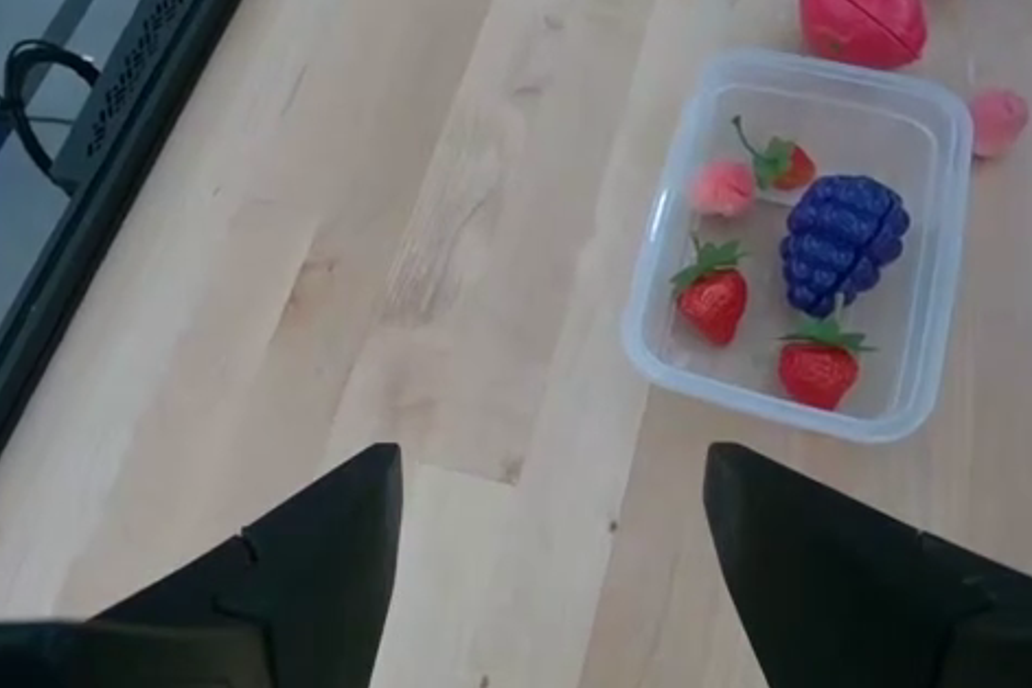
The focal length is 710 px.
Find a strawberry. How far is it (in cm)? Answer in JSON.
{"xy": [818, 369], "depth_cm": 29.7}
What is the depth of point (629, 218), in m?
0.37
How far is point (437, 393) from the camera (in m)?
0.34
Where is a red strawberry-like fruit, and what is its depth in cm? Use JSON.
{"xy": [711, 283], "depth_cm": 31.8}
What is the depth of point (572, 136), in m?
0.39
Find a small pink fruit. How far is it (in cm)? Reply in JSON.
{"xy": [998, 108], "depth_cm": 34.1}
